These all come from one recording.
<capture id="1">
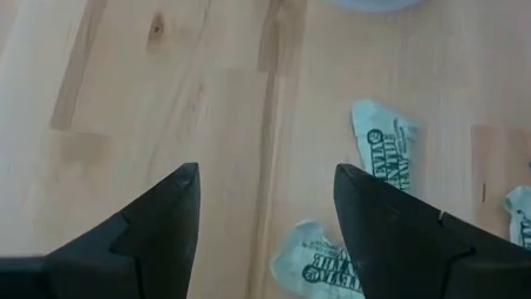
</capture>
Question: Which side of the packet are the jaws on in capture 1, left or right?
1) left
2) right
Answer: 1) left

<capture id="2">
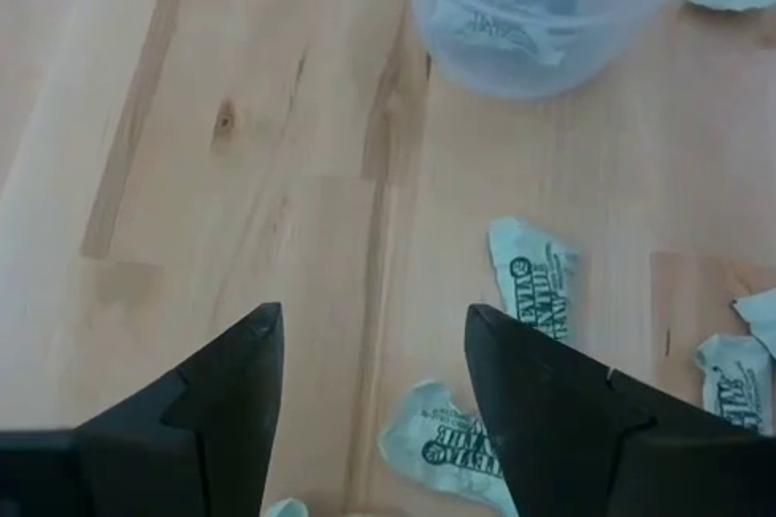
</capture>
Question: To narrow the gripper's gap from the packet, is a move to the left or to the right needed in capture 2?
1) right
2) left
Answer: 1) right

